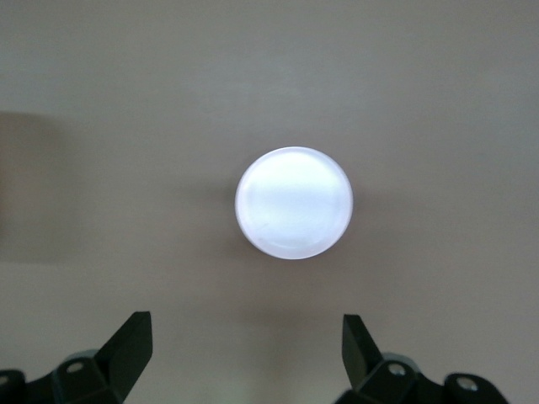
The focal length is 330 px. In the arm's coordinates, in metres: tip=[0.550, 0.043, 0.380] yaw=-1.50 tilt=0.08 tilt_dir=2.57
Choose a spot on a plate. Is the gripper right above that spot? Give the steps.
Plate: pixel (294, 204)
Going straight down, the gripper lands at: (273, 199)
Gap right in the picture: about 0.034 m
Gap up in the picture: about -0.008 m
Picture right, in the arm's axes = (cos(yaw), sin(yaw)) = (cos(-1.50), sin(-1.50)) = (0.071, -0.997)
Picture up, in the arm's axes = (-sin(yaw), cos(yaw)) = (0.997, 0.071)
Move = gap right * picture right + gap up * picture up = 0.034 * (0.071, -0.997) + (-0.008) * (0.997, 0.071) = (-0.006, -0.034) m
Goal = tip + move = (0.550, 0.043) + (-0.006, -0.034) = (0.544, 0.009) m
Distance to move = sqrt((-0.006)^2 + (-0.034)^2) = 0.035 m
Lined up (within 0.02 m)? 0.035 >= 0.02, so no
